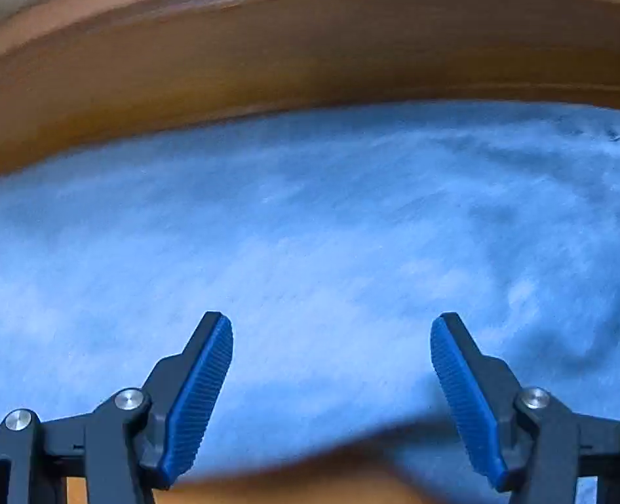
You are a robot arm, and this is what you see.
- From the camera, how far is the spot at pixel (246, 17)? Roughly is fine. Tell me briefly.
- Around 22 cm.
- Report the depth value at the spot at pixel (600, 391). Roughly is fine. Tell me briefly.
- 14 cm.
- If you measured straight from the spot at pixel (600, 391) to the spot at pixel (128, 343) with a ruler, what would you get? Roughly is fine. Tell me briefly.
- roughly 23 cm
- Give me the direct distance from the spot at pixel (244, 200) to the spot at pixel (507, 244). Roughly is fine. Tell me briefly.
- I'd say 15 cm.
- How far is the spot at pixel (507, 244) from me, looking through this camera? Roughly is fine. Tell me briefly.
- Somewhere near 19 cm.
